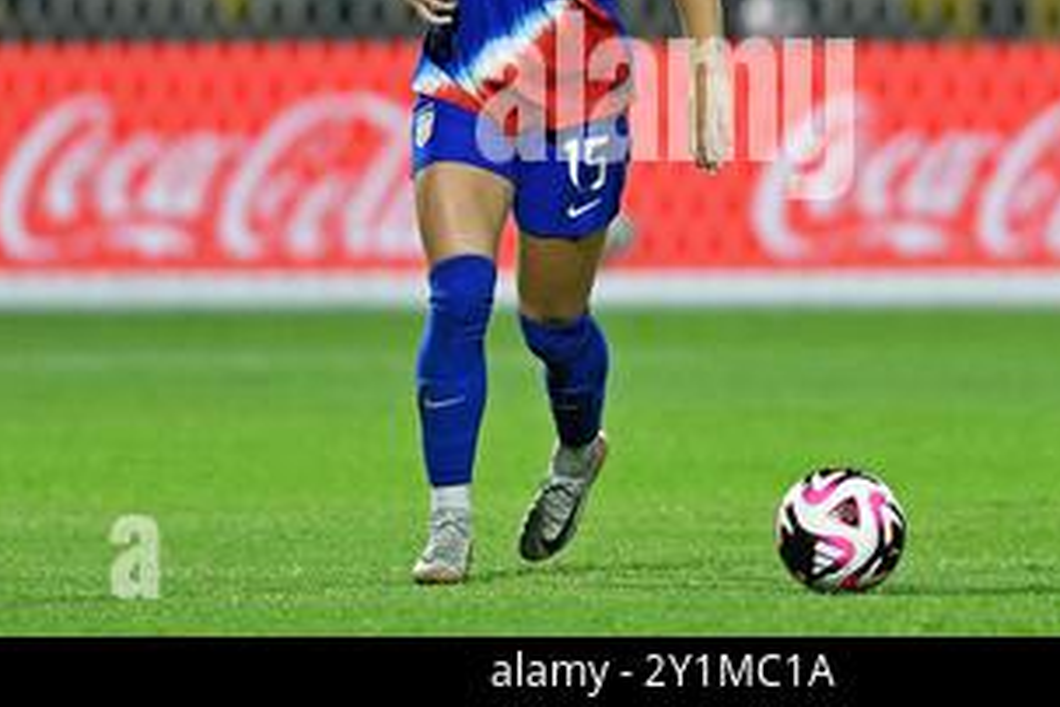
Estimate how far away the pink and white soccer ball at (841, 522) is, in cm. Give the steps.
Edge pixels: (775, 529), (907, 529)
Real size ~ 28.1 cm
Apparent size = 907 - 775 = 132 px
Focal length ~ 8020 px
Depth = focal length * real size / apparent size = 8020 * 28.1 / 132 = 1707.3 cm
